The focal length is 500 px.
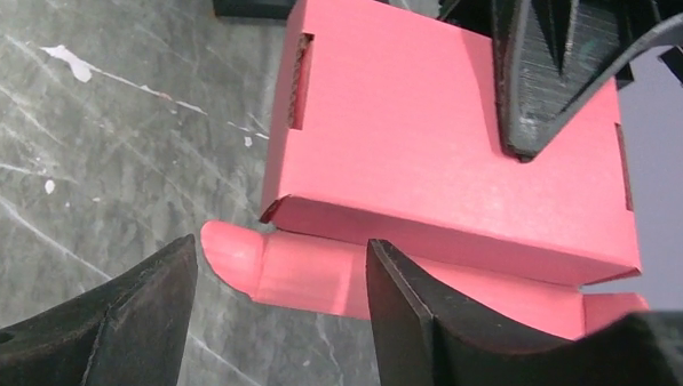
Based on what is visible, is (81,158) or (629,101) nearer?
(81,158)

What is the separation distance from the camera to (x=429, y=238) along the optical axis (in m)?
0.161

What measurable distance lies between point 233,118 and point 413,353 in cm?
31.3

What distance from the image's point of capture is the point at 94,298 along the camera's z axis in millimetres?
95

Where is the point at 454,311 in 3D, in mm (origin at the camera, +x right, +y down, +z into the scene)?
(20, 21, 90)

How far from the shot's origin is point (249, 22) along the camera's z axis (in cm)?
39.1

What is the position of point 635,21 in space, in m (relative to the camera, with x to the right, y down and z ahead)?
(0.115, -0.068, 0.203)

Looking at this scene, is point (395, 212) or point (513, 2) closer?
point (395, 212)

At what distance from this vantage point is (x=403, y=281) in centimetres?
10.6

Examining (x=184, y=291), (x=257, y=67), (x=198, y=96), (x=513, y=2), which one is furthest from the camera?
(x=257, y=67)

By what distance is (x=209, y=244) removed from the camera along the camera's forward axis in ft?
0.488

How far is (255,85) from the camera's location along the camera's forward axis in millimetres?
388

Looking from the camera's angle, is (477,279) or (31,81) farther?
(31,81)

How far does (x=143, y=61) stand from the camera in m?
0.338

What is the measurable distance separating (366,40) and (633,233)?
114 mm

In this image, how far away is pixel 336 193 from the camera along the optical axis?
0.473 ft

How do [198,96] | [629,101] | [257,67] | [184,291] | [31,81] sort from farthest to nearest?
[629,101]
[257,67]
[198,96]
[31,81]
[184,291]

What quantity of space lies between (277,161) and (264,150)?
0.241 meters

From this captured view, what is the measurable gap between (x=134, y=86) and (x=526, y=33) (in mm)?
259

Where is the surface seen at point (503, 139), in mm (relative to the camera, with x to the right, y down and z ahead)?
(54, -18, 172)

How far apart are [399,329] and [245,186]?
0.289m

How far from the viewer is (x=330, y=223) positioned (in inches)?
6.03

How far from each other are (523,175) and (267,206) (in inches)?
3.41
